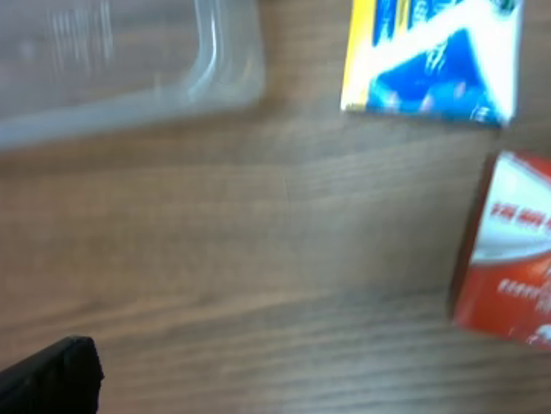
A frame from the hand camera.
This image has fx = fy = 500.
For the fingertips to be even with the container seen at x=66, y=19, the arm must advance 23.9 cm.
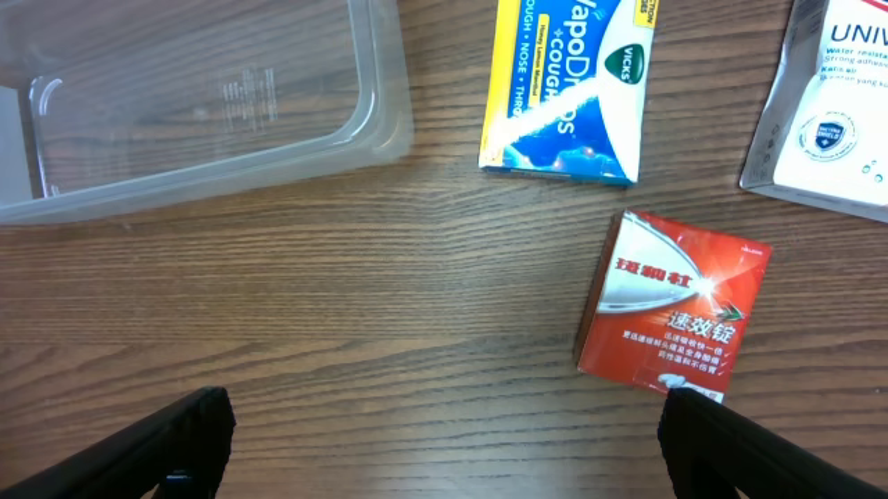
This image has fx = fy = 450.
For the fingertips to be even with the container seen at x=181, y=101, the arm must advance 25.6 cm.
